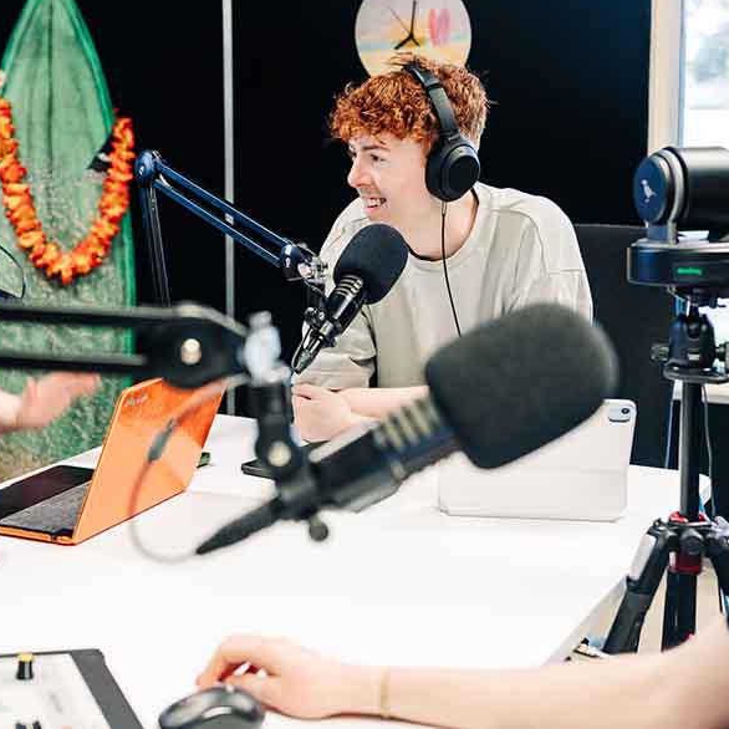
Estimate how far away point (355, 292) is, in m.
1.899
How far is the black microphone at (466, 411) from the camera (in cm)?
65.9
